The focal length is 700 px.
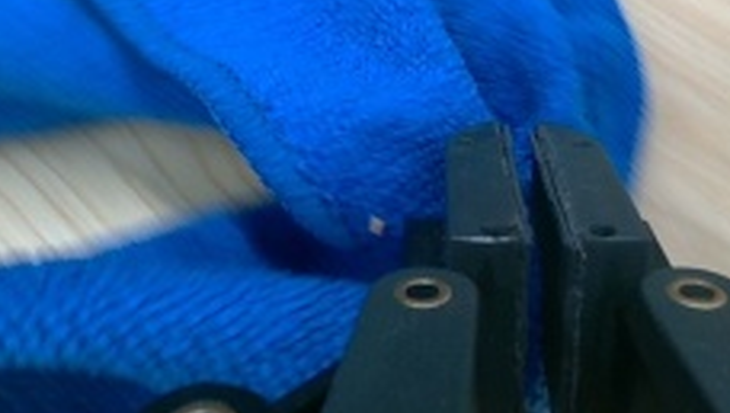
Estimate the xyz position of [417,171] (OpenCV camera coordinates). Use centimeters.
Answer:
(0.8, -0.5, 10.1)

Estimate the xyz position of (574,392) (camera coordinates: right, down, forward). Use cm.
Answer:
(2.3, 2.1, 7.7)

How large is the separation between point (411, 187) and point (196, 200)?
0.211 feet

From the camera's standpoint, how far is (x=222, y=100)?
103 millimetres

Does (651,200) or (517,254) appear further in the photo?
(651,200)

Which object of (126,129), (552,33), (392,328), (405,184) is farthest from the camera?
(126,129)

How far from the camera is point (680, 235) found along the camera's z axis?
0.451ft

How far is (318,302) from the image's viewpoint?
8.9 cm

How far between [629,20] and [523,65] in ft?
0.201

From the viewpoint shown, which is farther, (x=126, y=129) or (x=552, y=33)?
(x=126, y=129)

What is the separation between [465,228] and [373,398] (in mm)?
26

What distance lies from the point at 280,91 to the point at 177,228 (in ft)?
0.106

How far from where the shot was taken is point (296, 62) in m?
0.107

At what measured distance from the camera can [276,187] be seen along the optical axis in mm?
101

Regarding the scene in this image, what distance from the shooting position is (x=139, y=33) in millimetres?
110

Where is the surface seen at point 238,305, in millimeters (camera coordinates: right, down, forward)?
(-15, 12, 89)

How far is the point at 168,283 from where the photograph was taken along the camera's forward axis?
9.2 centimetres

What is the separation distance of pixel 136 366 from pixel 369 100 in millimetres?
47

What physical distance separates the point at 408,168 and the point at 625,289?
0.038m

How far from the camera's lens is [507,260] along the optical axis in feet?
0.246

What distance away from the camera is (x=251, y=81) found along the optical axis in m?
0.104

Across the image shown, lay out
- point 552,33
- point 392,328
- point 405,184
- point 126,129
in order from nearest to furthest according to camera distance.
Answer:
point 392,328 → point 405,184 → point 552,33 → point 126,129

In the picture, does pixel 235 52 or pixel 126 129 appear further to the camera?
pixel 126 129
